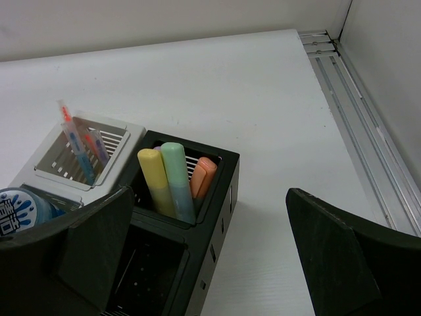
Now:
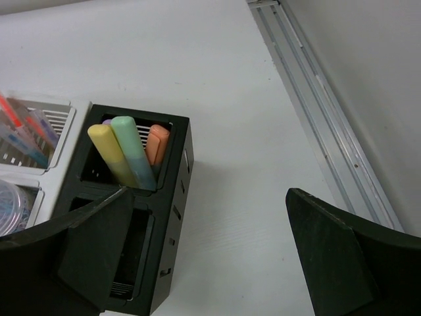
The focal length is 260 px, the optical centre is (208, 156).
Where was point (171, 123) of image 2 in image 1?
[220, 157]
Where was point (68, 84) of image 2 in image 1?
[127, 112]
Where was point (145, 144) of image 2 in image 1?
[190, 176]
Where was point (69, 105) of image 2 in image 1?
[125, 128]
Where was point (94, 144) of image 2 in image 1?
[141, 167]
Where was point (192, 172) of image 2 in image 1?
[233, 213]
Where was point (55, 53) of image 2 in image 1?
[121, 85]
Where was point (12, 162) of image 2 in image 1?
[64, 176]
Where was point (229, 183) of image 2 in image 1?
[272, 230]
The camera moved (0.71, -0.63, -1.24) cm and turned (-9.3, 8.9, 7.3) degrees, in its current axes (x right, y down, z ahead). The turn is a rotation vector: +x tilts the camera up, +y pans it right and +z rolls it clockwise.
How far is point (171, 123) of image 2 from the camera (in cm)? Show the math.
In image 1: (220, 157)
Lens distortion: small
Corrected for the turn = (220, 157) rotated by (9.3, -8.9, -7.3) degrees = (177, 115)
Shift in y = 115 - 123 = -8 px, too small to triangulate
Depth ≈ 27.1 cm
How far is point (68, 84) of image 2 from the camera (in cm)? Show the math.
In image 1: (127, 112)
Lens distortion: small
Corrected for the turn = (127, 112) rotated by (9.3, -8.9, -7.3) degrees = (67, 77)
Shift in y = 77 - 84 = -7 px, too small to triangulate
Depth ≈ 44.1 cm
